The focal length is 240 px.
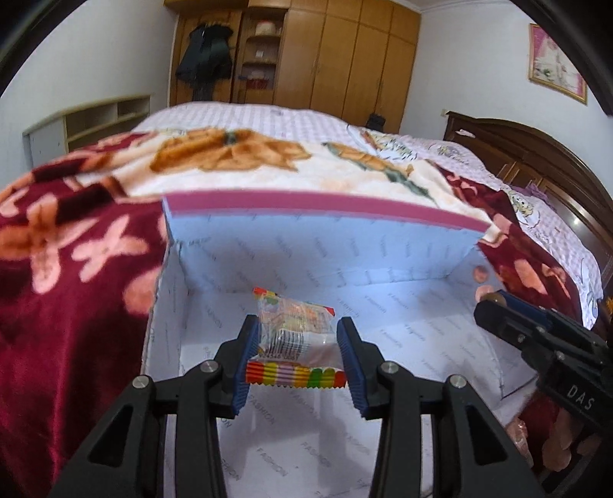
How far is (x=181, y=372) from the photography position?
128 millimetres

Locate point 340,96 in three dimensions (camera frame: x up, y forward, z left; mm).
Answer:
(1906, 2178, -509)

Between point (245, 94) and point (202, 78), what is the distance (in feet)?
2.039

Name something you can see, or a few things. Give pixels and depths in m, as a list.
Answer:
- rainbow-striped candy packet (293,337): 0.097 m
- open box (402,337): 0.172 m

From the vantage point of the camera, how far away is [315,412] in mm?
124

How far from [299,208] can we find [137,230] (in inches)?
6.93

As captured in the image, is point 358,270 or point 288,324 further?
point 358,270

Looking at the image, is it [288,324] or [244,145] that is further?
[244,145]

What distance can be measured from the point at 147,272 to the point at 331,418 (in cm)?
18.0

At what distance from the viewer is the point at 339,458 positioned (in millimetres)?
103

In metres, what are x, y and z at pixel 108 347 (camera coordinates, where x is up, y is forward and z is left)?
(-0.058, 0.114, 0.127)

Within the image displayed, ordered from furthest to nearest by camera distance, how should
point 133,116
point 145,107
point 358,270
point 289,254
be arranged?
point 145,107 > point 133,116 > point 358,270 > point 289,254

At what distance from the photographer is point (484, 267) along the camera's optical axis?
0.598ft

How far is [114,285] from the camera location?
0.145m

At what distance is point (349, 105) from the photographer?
2.259 meters

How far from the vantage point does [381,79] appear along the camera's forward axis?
202.8 centimetres

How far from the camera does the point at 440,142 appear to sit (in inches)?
47.99

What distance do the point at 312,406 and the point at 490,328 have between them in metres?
0.122
